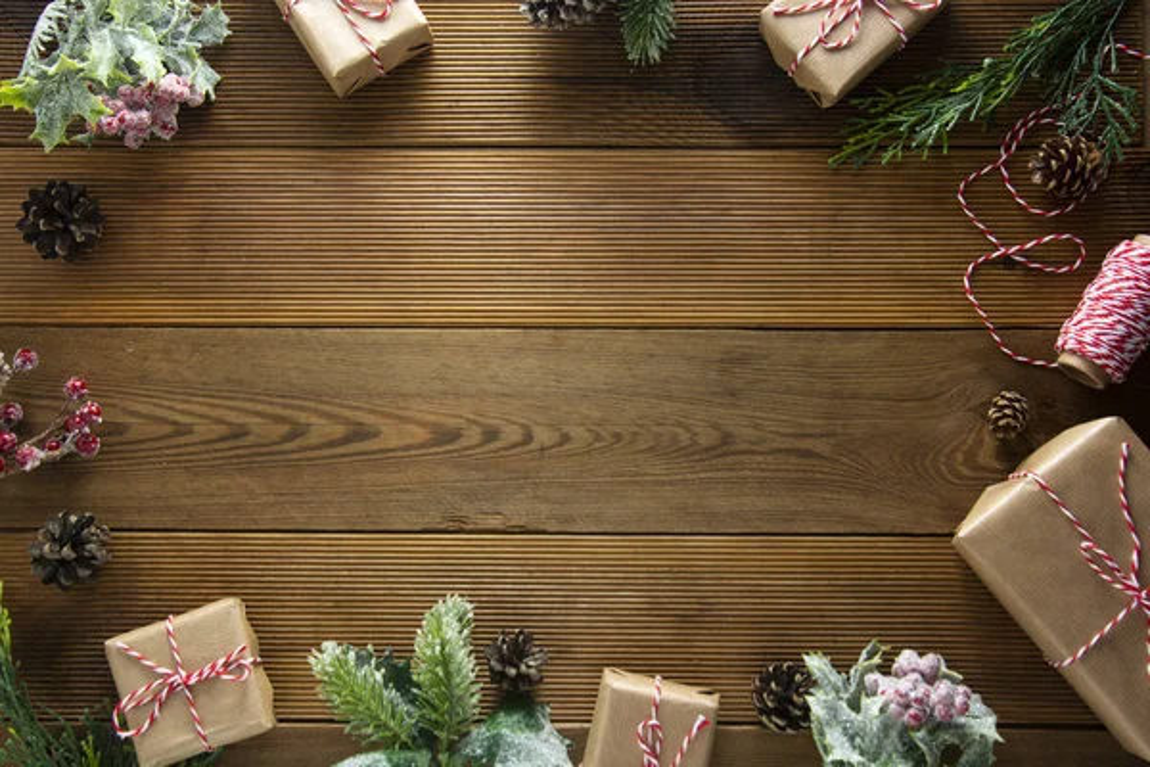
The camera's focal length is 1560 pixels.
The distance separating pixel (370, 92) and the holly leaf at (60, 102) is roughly 18.6 centimeters.
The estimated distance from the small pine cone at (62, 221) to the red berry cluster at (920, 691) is 58.5 centimeters.
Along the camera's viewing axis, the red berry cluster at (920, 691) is 87.2 centimeters out.
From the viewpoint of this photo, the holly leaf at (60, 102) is 92.4 centimeters away.
